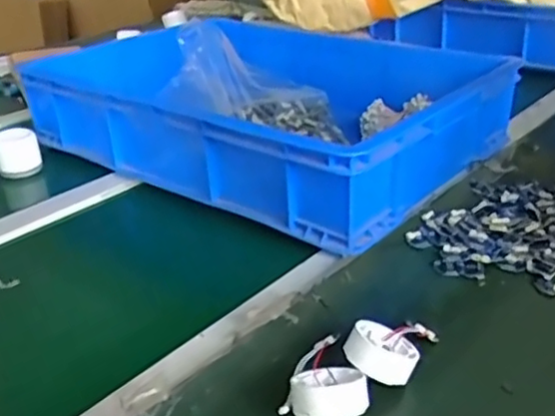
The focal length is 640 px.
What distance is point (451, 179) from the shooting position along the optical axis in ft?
2.709

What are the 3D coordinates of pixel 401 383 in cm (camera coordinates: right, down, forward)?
(9.4, 13.2, 48.3)

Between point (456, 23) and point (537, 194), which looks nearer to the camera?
point (537, 194)

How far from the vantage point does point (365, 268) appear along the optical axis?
633 mm

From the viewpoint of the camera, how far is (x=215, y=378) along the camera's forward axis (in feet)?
1.638

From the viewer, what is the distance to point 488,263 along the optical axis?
643mm

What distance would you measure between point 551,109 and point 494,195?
0.373 m

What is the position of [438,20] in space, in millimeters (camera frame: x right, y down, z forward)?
(328, -381, 1310)

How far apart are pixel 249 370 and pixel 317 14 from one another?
0.910 meters

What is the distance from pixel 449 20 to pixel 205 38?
1.879ft

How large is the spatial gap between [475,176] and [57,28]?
2113 millimetres

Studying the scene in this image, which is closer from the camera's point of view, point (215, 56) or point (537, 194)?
point (537, 194)

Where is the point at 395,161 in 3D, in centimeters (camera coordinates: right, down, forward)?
(12.4, -4.9, 67.4)

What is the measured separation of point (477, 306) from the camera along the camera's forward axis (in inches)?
23.16

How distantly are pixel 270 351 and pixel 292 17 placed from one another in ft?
2.914

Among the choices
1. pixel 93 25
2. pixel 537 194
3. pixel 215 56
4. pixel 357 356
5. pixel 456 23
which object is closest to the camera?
pixel 357 356

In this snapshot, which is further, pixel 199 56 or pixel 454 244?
pixel 199 56

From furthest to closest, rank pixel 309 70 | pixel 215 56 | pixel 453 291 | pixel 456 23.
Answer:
1. pixel 456 23
2. pixel 309 70
3. pixel 215 56
4. pixel 453 291

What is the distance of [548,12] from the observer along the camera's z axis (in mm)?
1132

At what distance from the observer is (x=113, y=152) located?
0.858 m

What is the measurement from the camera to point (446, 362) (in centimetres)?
52.1

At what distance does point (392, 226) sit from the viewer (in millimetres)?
681

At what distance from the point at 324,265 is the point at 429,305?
0.351ft
